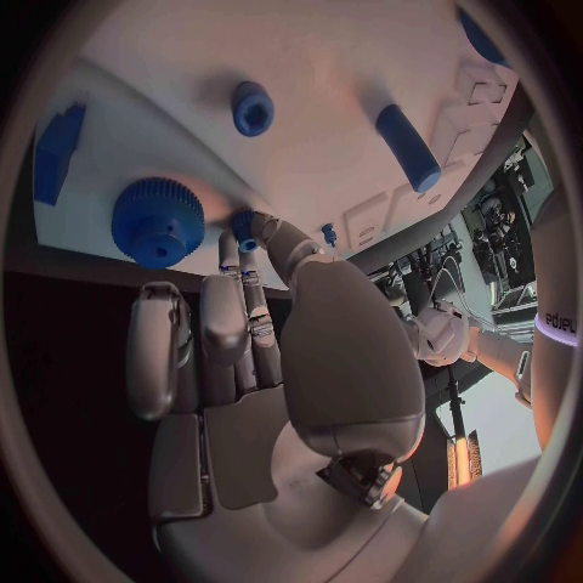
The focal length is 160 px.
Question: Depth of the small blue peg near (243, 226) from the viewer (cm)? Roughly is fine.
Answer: About 11 centimetres from the camera.

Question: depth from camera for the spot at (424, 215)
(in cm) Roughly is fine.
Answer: Around 23 centimetres.

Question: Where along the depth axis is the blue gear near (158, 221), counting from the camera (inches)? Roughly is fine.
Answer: Somewhere near 3 inches.

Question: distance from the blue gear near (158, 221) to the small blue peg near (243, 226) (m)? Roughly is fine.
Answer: I get 0.06 metres.

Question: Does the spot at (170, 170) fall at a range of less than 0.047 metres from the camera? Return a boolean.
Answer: False

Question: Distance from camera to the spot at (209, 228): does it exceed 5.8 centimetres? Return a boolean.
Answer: True

